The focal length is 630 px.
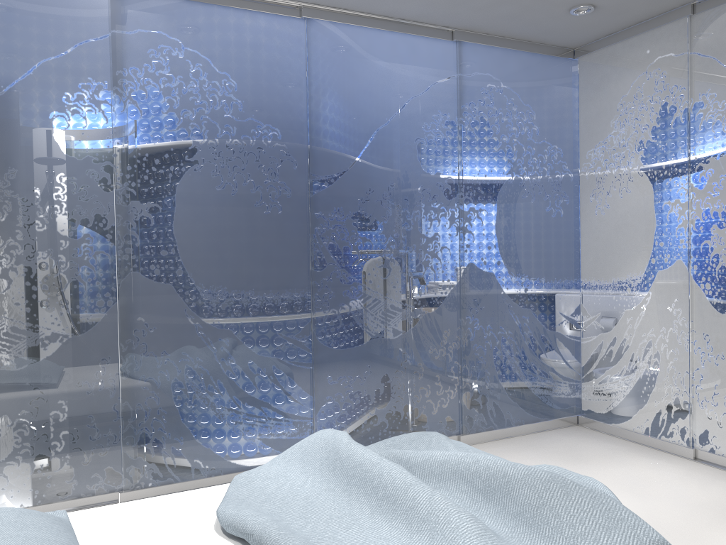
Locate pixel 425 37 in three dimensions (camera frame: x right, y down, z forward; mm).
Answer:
(403, -1505, 4038)

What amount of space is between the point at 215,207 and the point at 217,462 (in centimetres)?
142

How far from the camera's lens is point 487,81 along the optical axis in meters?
4.23

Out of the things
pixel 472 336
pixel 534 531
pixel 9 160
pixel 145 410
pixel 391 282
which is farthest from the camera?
pixel 472 336

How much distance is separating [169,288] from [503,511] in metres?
2.15

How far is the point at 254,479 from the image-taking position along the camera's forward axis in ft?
7.70

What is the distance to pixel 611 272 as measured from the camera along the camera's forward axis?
4.33 metres

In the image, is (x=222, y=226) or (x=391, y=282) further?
(x=391, y=282)

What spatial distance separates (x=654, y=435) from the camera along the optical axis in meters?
4.06

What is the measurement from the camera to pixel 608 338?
4.37 m

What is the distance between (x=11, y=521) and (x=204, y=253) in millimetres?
1899

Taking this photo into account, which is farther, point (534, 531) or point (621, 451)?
point (621, 451)

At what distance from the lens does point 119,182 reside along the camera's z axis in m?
3.25

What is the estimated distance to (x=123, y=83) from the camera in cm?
325

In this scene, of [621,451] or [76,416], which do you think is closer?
[76,416]

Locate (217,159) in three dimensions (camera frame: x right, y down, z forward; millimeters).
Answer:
(-805, -625, 3475)

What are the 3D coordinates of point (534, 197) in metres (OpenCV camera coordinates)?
(1.21, -0.53, 4.43)

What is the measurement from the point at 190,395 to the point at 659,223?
9.95ft

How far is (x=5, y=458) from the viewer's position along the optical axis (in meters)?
3.06

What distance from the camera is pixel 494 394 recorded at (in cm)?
430

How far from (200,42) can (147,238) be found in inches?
43.5

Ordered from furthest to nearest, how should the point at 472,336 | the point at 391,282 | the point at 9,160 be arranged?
the point at 472,336, the point at 391,282, the point at 9,160

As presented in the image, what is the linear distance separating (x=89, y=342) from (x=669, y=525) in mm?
2960
